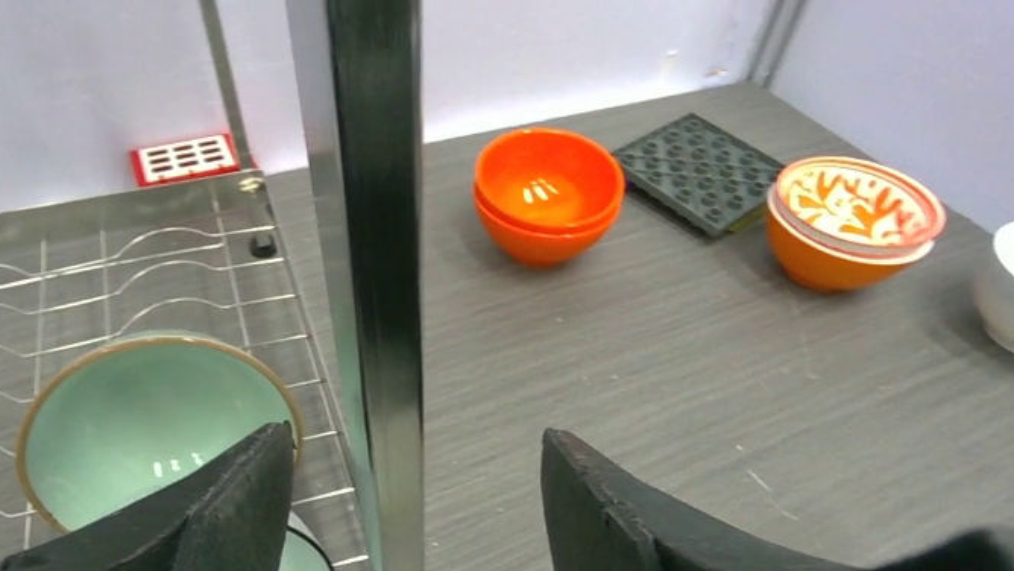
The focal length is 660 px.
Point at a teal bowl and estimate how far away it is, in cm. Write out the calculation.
Pixel: (164, 395)
Edges: (17, 460), (273, 374)
Size in the image = sqrt((273 - 17)^2 + (460 - 374)^2) = 270 px
Physical size: about 11.1 cm
Depth = focal length * physical size / size in the image = 660 * 11.1 / 270 = 27.1 cm
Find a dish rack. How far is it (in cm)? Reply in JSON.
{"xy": [44, 280], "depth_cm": 50.4}
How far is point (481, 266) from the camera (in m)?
0.529
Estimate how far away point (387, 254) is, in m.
0.088
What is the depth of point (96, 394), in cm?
28.2
